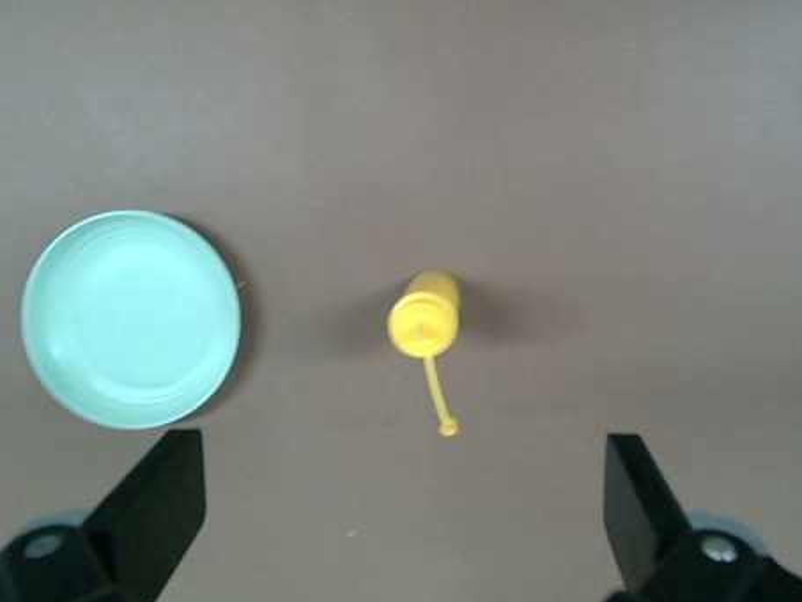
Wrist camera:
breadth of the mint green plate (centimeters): 19.9
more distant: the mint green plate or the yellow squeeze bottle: mint green plate
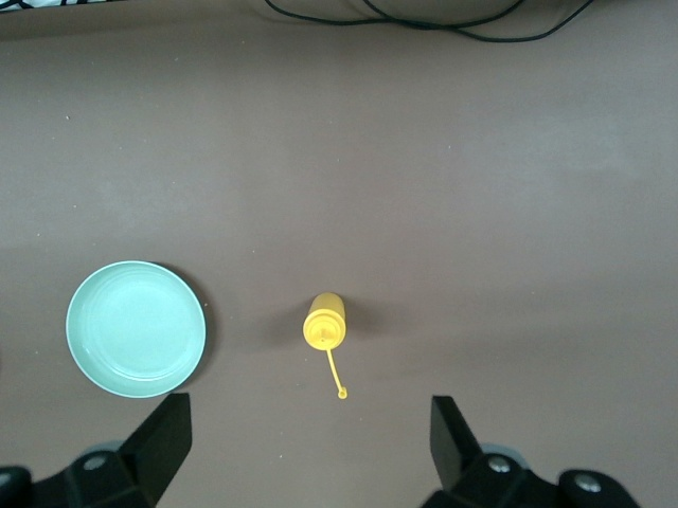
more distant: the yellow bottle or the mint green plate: mint green plate
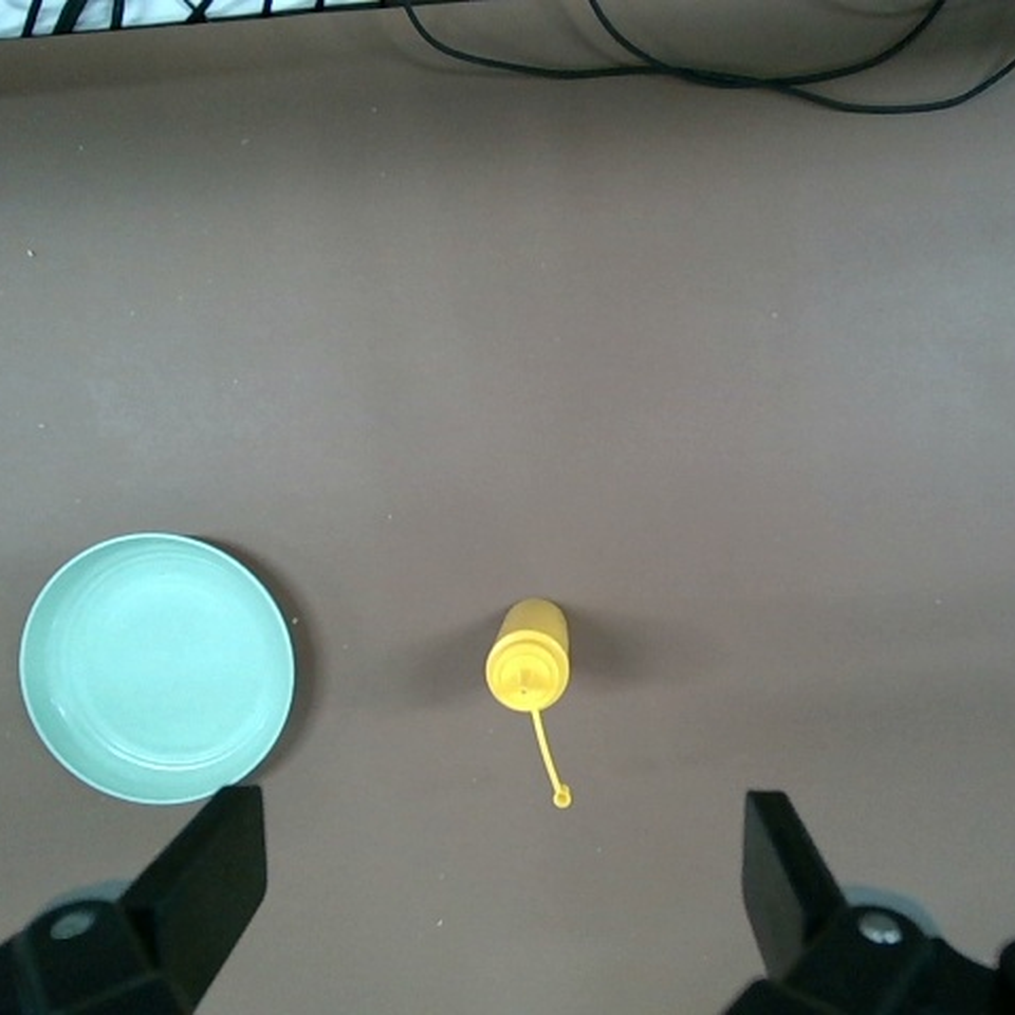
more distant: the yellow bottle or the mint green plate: mint green plate
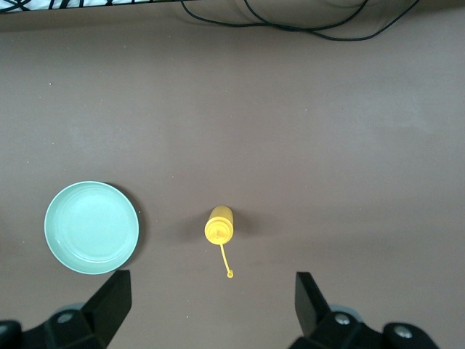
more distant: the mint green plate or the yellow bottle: mint green plate
